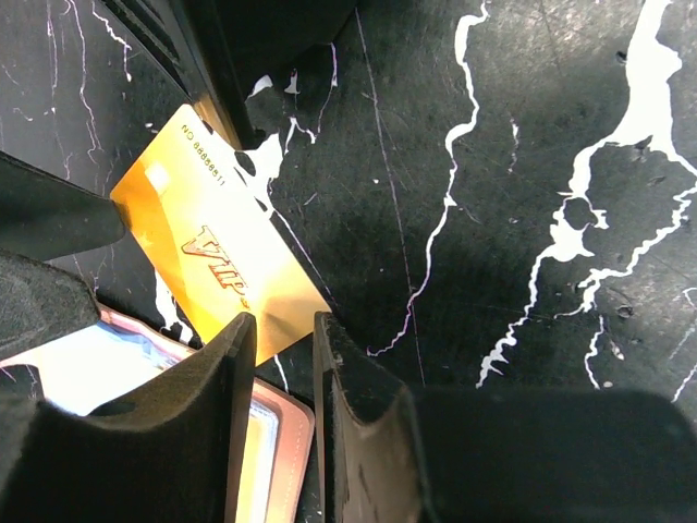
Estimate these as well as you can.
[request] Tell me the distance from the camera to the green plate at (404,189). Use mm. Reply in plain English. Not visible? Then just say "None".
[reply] None
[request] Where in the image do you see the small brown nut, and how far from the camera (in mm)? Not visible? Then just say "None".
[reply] None
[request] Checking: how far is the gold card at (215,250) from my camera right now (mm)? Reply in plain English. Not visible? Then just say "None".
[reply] The estimated depth of the gold card at (215,250) from the camera is 163 mm.
